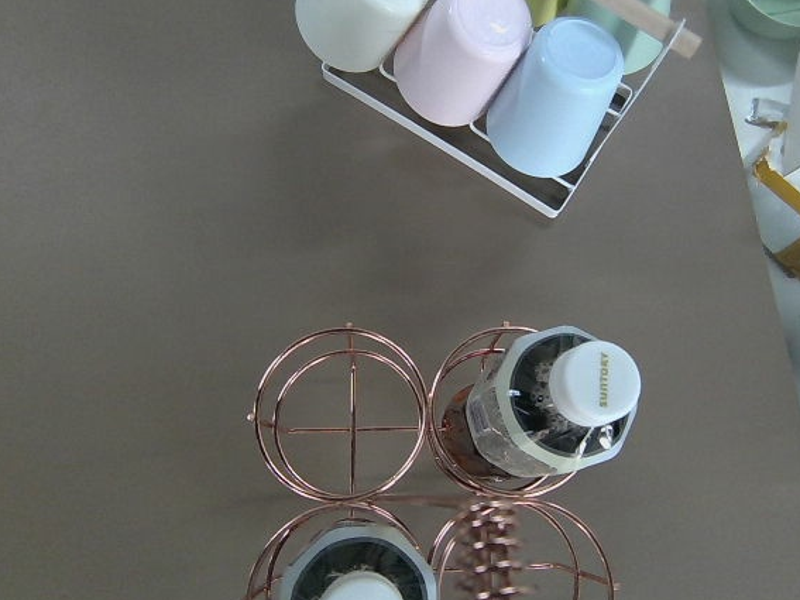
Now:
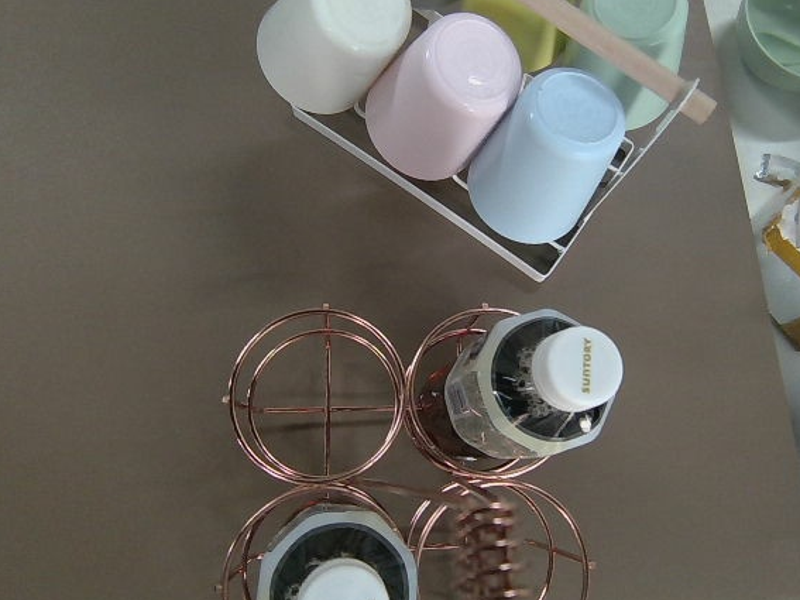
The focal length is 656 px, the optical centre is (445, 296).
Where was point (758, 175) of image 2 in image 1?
[748, 118]
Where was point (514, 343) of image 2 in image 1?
moved
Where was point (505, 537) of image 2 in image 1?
moved
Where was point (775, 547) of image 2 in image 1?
[772, 442]
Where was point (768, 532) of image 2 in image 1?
[766, 430]
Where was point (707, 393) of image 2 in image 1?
[707, 310]
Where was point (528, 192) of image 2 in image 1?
[541, 128]
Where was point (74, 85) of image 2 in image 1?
[124, 60]
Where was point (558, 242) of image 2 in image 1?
[567, 179]
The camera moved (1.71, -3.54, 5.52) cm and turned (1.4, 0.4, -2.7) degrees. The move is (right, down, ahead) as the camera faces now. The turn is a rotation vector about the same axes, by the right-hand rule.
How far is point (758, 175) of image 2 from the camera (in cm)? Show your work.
Same point in image 1: (748, 118)
Lens distortion: small
With the camera's turn undone = (748, 118) rotated by (-1.4, -0.4, 2.7) degrees = (748, 150)
Disparity in y = 150 − 175 = -25 px
Pixels from centre = 150 − 296 = -146 px
Depth = (focal length × move down − pixels from centre × move ahead) / disparity = (656 × (-3.54) − (-146) × 5.52) / (-25) = (-2322.24 − (-805.92)) / (-25) = -1516.32 / (-25) = 60.7 cm
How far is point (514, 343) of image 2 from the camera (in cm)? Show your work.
Same point in image 1: it moved, so can't triangulate
Depth ≈ 30.7 cm
